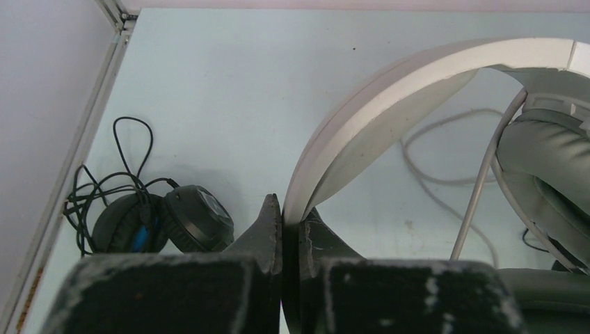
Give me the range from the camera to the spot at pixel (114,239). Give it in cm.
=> 32.6
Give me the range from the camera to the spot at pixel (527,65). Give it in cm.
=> 9.7
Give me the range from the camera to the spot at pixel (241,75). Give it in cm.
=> 53.7
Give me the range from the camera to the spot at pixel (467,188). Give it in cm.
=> 44.3
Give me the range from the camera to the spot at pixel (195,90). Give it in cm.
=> 52.5
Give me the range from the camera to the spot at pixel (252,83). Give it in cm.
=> 52.8
